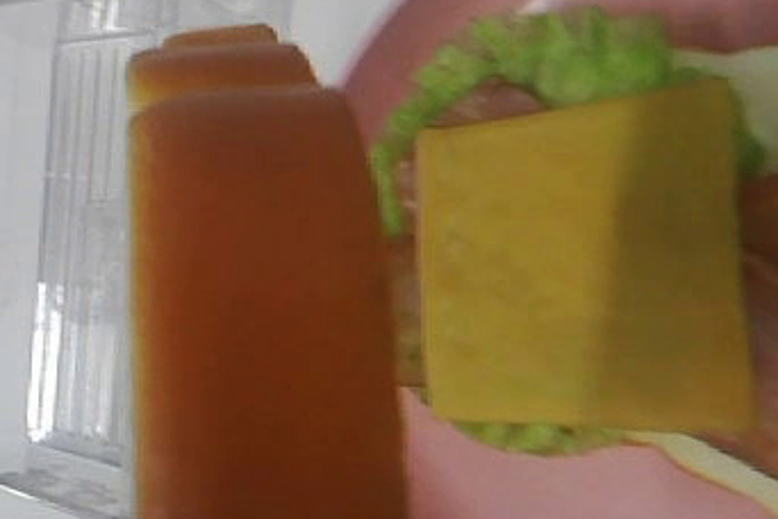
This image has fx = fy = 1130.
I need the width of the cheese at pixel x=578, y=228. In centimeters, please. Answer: Around 8.2 cm, I'd say.
